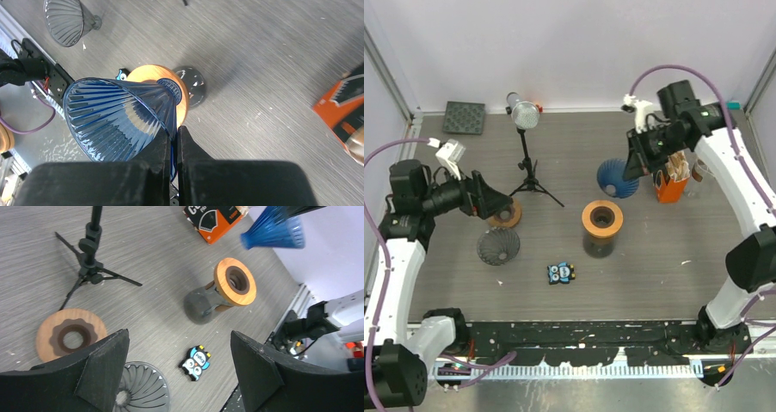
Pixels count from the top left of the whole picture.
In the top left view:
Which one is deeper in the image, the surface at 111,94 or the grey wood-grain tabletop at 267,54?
It would be the grey wood-grain tabletop at 267,54.

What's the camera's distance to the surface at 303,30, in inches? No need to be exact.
I'd say 11 inches.

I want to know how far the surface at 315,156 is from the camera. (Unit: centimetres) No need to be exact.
It's 33 centimetres away.

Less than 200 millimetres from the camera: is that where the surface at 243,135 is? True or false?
False.

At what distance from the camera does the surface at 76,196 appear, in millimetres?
Estimated at 30 millimetres.

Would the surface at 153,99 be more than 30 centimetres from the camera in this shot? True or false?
False.

